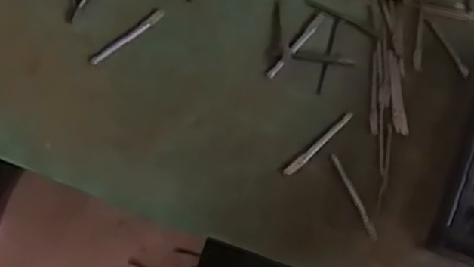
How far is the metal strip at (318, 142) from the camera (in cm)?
43.7
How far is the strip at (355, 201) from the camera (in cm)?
43.0
